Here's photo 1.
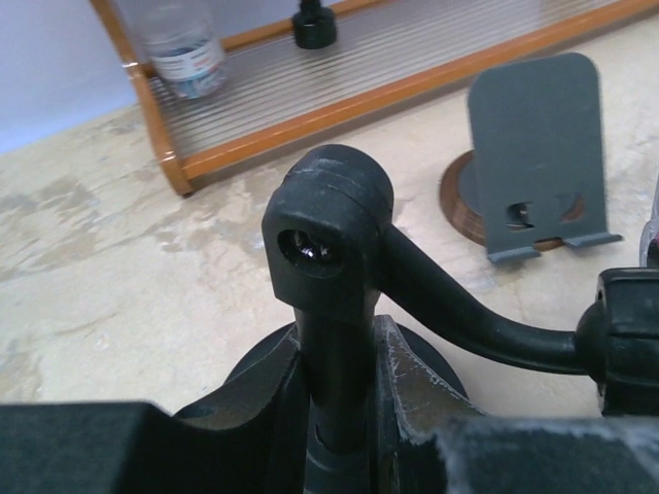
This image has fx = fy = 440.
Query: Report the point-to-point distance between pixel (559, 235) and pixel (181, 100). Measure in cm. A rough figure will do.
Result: 31 centimeters
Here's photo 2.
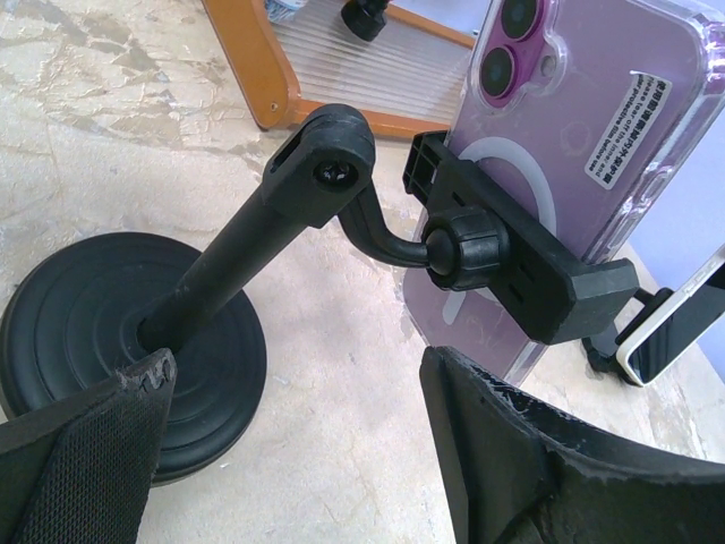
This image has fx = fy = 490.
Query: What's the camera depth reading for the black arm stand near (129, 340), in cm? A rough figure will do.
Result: 19 centimeters
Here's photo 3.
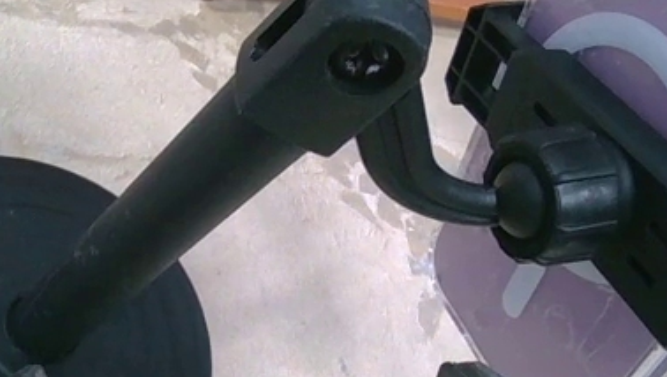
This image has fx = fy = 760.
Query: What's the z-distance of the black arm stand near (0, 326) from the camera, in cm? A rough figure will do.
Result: 18 centimeters
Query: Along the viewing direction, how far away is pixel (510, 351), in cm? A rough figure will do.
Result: 20 centimeters
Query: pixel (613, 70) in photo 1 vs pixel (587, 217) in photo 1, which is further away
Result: Pixel (613, 70) in photo 1
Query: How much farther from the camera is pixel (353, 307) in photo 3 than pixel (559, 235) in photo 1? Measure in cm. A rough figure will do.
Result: 7 centimeters
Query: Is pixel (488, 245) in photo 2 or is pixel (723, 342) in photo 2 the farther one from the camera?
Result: Pixel (723, 342) in photo 2
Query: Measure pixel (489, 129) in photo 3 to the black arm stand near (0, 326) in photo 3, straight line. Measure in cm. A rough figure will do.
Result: 13 centimeters
